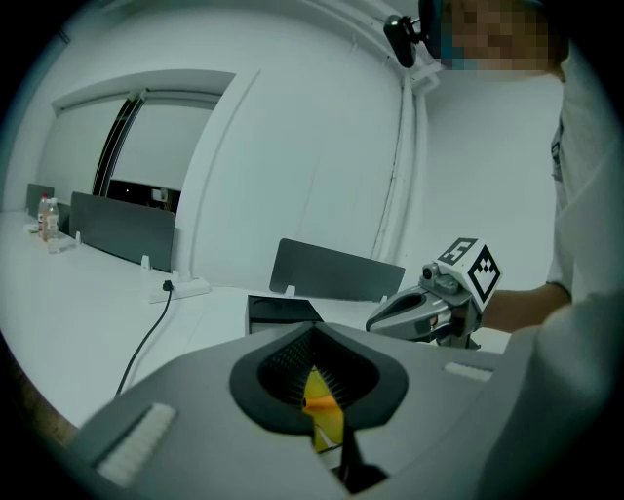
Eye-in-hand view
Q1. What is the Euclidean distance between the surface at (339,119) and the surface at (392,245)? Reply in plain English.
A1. Taking depth into account, the surface at (339,119) and the surface at (392,245) are 32.3 in apart.

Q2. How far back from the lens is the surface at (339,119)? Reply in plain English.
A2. From where the picture was taken, the surface at (339,119) is about 26.9 in away.

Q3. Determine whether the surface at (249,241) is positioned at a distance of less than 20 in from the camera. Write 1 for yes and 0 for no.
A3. 0

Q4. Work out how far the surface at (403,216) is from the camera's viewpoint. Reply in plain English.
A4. The camera depth at the surface at (403,216) is 36.5 in.

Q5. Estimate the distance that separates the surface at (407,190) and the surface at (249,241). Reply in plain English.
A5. The actual distance between the surface at (407,190) and the surface at (249,241) is close to 42.6 in.

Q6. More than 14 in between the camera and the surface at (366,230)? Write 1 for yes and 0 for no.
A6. 1

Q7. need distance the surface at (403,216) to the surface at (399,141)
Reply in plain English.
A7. The segment joining the surface at (403,216) and the surface at (399,141) has a length of 21.8 in.

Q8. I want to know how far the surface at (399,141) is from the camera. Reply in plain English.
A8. The surface at (399,141) appears at a camera distance of 32.4 in.

